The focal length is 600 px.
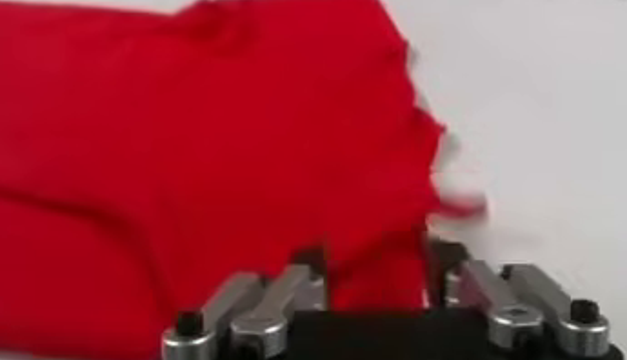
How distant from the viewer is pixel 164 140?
379 mm

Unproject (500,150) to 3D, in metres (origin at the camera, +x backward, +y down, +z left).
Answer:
(-0.375, -0.019, -0.120)

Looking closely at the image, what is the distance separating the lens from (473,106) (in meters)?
0.416

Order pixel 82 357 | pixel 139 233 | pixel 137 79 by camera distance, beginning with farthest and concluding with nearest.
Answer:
pixel 137 79
pixel 139 233
pixel 82 357

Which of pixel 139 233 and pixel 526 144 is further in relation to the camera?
pixel 526 144

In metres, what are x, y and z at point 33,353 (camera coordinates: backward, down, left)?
(-0.265, 0.071, 0.114)

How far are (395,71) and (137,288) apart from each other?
242mm

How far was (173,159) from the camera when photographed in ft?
1.192

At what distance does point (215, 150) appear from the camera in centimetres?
37.1

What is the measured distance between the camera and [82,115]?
40.1cm

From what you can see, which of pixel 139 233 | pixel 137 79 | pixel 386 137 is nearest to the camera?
pixel 139 233

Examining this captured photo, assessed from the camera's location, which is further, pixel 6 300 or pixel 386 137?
pixel 386 137

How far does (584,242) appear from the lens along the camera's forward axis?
0.307 metres

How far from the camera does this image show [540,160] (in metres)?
0.366

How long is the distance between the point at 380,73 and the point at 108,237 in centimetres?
22.1

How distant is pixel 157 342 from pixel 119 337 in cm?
1.7

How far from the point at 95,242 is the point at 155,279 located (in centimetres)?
4.2

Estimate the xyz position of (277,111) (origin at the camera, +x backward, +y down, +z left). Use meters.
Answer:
(-0.403, -0.045, 0.023)

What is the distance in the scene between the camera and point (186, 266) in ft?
0.965

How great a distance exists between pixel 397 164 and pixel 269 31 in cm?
20.1

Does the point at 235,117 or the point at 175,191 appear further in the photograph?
the point at 235,117

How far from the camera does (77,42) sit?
0.481 metres

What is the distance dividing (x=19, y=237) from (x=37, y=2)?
0.306m
